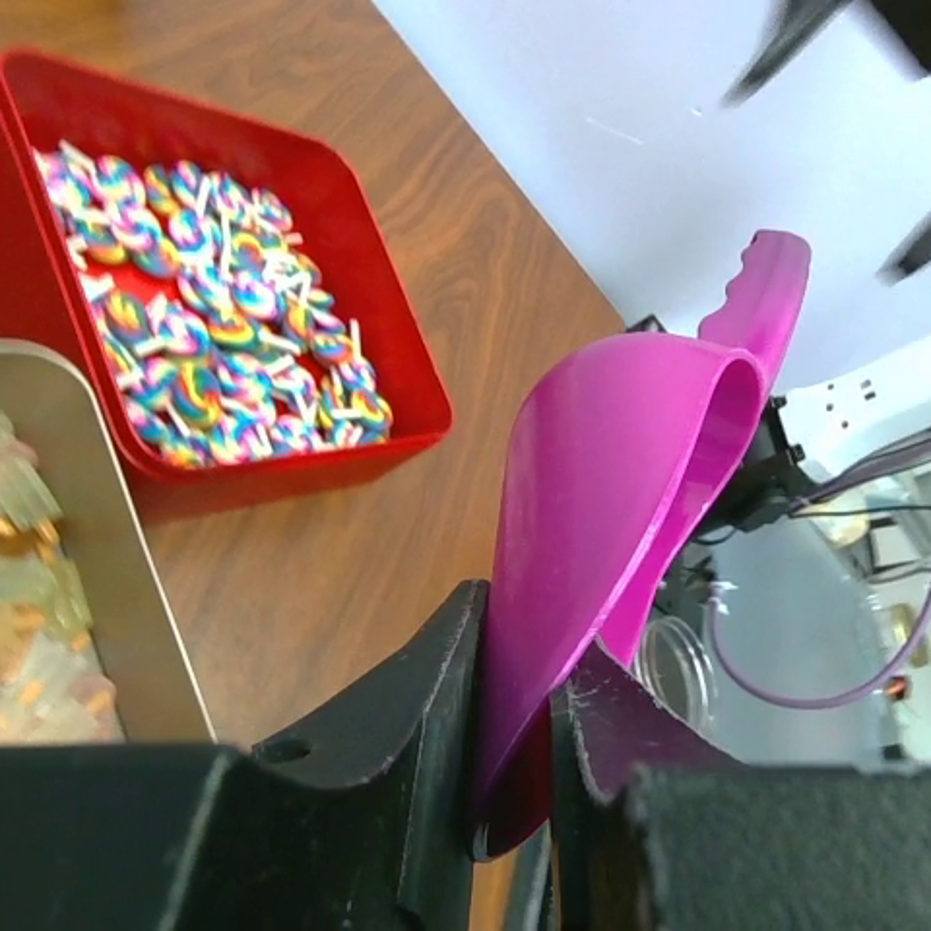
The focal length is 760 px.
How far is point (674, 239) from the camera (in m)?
0.817
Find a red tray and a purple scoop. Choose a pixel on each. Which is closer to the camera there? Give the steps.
Red tray: at (39, 305), depth ≈ 27.8 cm
Purple scoop: at (627, 441), depth ≈ 12.8 cm
Depths: 12.8 < 27.8
Closer to the camera: purple scoop
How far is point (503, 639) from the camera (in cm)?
10.9
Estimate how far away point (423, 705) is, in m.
0.085
